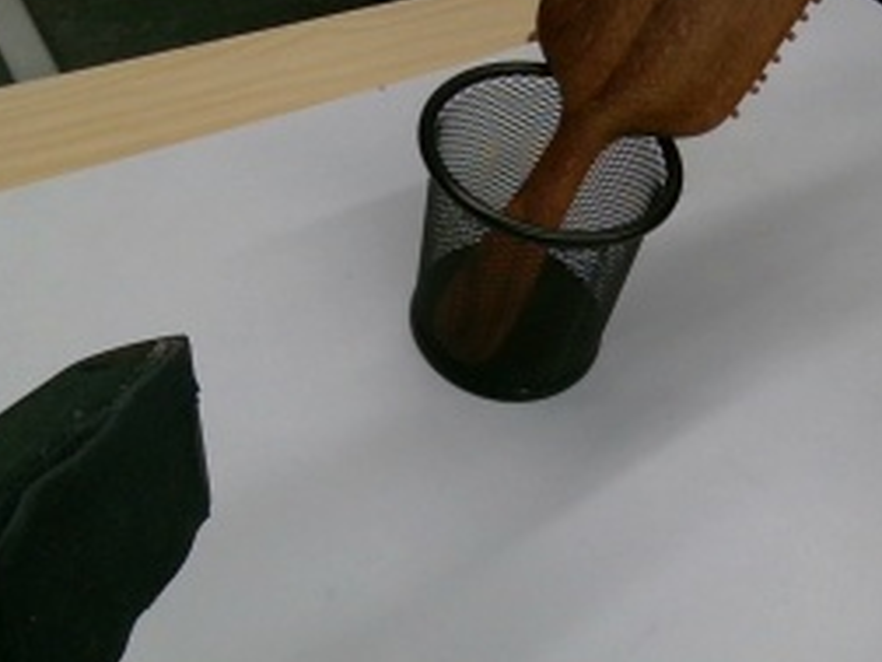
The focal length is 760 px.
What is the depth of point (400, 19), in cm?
48.3
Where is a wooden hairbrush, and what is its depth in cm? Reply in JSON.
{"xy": [666, 19], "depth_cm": 24.6}
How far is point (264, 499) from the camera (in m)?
0.268
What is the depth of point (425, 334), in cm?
30.6
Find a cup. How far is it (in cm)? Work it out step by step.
Position in the image: (523, 281)
Opposite edges: (433, 190), (622, 288)
Apparent size = sqrt((622 - 433)^2 + (288 - 190)^2) = 213 px
Real size ≈ 7.4 cm
Depth = focal length * real size / apparent size = 760 * 7.4 / 213 = 26.4 cm
